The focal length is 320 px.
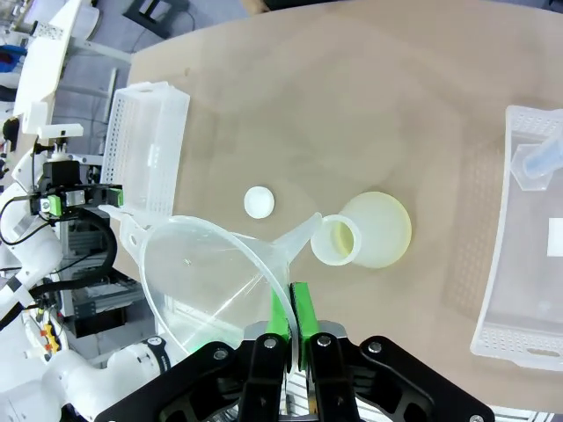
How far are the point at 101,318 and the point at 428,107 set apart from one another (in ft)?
8.135

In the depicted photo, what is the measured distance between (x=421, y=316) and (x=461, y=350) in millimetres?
81

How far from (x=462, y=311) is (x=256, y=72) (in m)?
0.506

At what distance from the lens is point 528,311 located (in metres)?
0.324

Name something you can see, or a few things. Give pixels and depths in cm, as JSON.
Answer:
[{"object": "funnel", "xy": [210, 281], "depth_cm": 17.8}]

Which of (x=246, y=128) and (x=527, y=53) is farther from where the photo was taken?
(x=246, y=128)

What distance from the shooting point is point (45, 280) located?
1439mm

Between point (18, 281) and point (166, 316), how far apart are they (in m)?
0.511

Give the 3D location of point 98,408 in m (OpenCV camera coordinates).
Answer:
(-0.364, 0.382, 0.469)

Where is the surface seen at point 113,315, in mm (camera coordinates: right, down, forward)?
(-1329, 788, 2170)

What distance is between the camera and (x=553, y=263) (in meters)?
0.306

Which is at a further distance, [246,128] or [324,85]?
[246,128]

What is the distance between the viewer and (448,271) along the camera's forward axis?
15.13 inches

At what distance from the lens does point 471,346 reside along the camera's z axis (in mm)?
302

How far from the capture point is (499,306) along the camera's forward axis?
346mm

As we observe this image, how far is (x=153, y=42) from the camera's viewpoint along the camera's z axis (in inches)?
77.29

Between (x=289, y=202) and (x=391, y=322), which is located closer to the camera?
(x=391, y=322)

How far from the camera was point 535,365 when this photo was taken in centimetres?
25.6
